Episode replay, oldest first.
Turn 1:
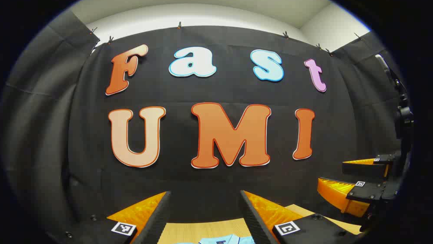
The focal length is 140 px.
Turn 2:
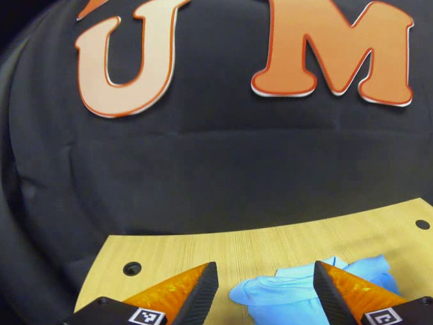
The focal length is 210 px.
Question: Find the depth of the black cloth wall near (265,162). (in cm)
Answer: 42.2 centimetres

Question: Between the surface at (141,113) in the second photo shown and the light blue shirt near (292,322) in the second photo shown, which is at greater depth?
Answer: the surface at (141,113) in the second photo shown

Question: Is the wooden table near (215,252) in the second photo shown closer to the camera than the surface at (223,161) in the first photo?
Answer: yes

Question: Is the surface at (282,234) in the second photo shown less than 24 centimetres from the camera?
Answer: no

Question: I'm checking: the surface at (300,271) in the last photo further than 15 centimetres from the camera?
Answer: yes

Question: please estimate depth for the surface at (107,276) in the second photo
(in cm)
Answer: 39.4 centimetres

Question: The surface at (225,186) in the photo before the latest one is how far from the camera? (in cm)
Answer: 59.8 centimetres

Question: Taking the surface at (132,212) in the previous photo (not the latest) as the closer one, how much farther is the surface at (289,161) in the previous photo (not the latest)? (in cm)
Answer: 57.4 centimetres

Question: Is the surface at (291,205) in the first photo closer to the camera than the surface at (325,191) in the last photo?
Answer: no

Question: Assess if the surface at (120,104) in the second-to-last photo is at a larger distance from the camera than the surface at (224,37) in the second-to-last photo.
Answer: no

